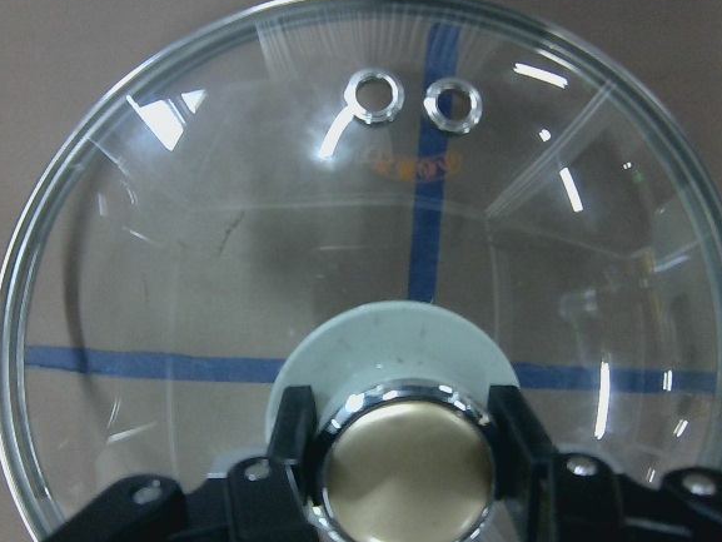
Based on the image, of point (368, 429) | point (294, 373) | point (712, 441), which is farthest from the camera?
point (712, 441)

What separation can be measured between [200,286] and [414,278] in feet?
0.25

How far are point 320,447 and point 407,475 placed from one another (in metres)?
0.02

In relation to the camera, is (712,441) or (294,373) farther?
(712,441)

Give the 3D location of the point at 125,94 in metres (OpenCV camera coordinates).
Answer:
(-0.075, -0.056, 0.188)

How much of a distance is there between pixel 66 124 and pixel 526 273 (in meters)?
0.17

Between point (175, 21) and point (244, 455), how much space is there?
0.14 metres

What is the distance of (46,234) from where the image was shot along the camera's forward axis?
18.6 cm

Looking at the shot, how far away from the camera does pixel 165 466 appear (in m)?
0.23

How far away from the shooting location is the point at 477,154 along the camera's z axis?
195mm

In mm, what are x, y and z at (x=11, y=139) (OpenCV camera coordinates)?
(-117, -44, 197)

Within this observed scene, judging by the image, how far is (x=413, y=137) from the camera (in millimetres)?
193

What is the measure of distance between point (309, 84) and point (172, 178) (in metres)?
0.06

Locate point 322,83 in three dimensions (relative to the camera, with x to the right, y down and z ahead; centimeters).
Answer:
(-1.2, -6.0, 18.7)

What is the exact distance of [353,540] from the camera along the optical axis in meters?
0.13

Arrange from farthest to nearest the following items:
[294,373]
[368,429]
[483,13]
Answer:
[483,13] → [294,373] → [368,429]

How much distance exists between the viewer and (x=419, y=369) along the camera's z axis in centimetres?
13.7

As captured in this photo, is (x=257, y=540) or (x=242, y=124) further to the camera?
(x=242, y=124)

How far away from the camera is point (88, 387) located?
0.22m

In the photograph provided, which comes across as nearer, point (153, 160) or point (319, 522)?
point (319, 522)

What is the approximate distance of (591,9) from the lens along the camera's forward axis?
192 mm

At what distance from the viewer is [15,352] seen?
177 millimetres

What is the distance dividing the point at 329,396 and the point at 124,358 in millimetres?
108
